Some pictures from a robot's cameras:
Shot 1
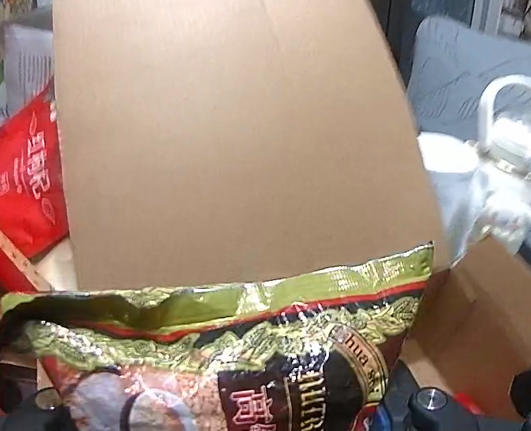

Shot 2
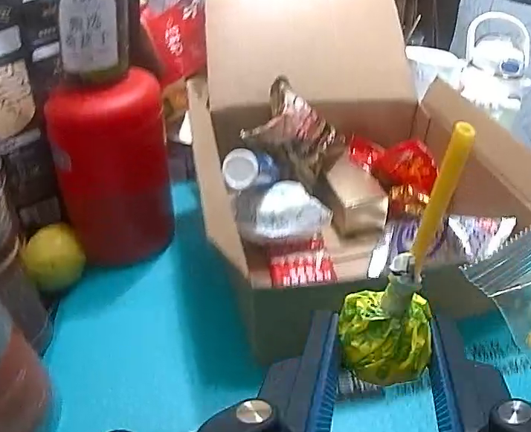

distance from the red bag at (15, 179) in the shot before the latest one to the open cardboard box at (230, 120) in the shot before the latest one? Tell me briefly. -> About 7.5 inches apart.
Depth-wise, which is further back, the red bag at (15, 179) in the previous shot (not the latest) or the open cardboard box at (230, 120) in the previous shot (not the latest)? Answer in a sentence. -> I think the red bag.
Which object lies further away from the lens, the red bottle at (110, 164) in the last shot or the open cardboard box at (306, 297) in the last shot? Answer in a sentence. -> My answer is the red bottle.
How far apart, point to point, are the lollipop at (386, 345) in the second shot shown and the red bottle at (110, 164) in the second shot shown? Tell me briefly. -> Estimated: 11.5 inches.
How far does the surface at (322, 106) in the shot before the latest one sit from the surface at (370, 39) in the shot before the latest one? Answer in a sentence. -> It comes to 3.0 inches.
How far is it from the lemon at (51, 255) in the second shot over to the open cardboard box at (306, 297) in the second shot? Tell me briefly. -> Looks like 8.7 inches.
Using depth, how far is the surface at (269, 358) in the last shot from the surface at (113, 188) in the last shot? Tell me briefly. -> Roughly 7.0 inches.
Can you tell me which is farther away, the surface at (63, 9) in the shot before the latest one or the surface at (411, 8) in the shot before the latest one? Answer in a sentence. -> The farther one is the surface at (411, 8) in the shot before the latest one.
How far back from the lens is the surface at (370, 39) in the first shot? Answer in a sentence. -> Its depth is about 10.7 inches.
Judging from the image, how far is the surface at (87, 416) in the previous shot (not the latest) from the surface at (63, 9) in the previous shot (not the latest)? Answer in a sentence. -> The distance is about 9.8 inches.
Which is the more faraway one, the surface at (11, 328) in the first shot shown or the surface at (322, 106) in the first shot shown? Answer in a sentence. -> The surface at (322, 106) in the first shot shown lies farther out.
